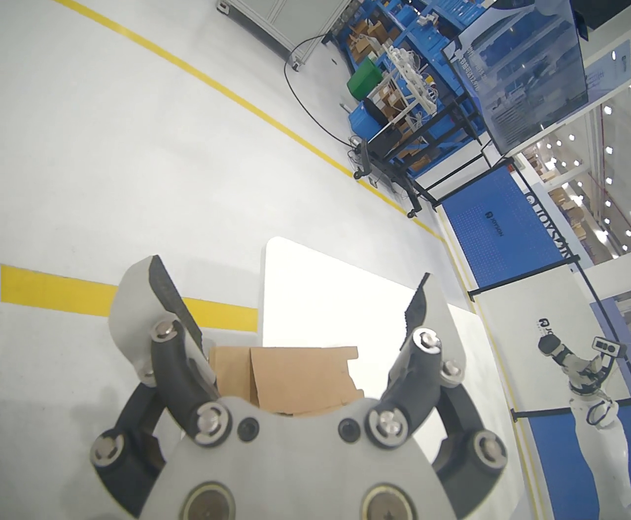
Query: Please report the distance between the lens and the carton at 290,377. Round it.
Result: 0.3 m
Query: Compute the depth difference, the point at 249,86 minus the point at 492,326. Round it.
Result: -1.0 m
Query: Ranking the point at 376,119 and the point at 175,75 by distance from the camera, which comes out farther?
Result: The point at 376,119
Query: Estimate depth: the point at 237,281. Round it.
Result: 1.0 m
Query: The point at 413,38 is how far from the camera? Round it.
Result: 3.1 m
